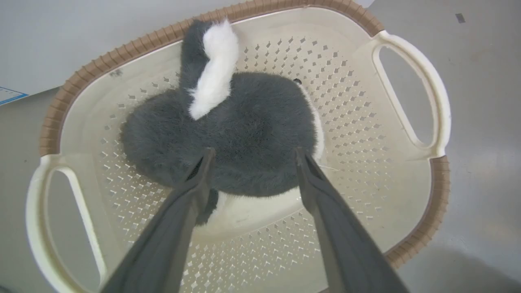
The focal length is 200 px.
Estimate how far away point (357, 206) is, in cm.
22.0
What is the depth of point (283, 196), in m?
0.289
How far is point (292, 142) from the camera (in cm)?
18.6
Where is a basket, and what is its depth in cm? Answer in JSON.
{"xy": [311, 41], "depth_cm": 20.3}
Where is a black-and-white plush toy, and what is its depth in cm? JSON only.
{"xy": [245, 113], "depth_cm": 19.0}
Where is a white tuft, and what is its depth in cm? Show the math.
Location: (210, 92)
Edge pixels: (203, 115), (227, 21)
Size in pixels = sqrt((227 - 203)^2 + (115 - 21)^2) = 97 px
Actual size ≈ 8.3 cm
Distance = focal length * actual size / size in pixels = 200 * 8.3 / 97 = 17.1 cm
